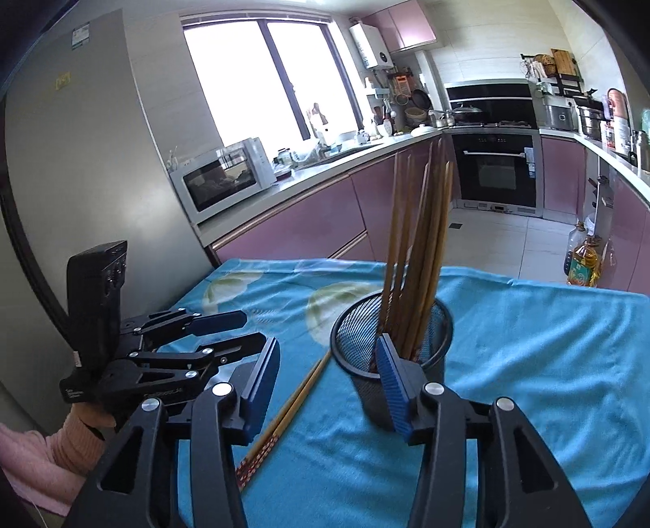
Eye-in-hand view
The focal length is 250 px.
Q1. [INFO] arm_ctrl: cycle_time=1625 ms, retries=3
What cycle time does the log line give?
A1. The log line gives a cycle time of 1625 ms.

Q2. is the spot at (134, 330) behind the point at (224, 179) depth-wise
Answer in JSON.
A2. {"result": false}

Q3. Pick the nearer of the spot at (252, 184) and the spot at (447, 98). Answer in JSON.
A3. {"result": "spot at (252, 184)"}

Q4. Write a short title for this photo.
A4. Robot grippers in a home kitchen

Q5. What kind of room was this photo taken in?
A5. It was taken in a kitchen with purple cabinets.

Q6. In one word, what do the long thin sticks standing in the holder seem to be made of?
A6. Wood

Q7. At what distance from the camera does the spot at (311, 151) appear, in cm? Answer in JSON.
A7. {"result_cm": 148}

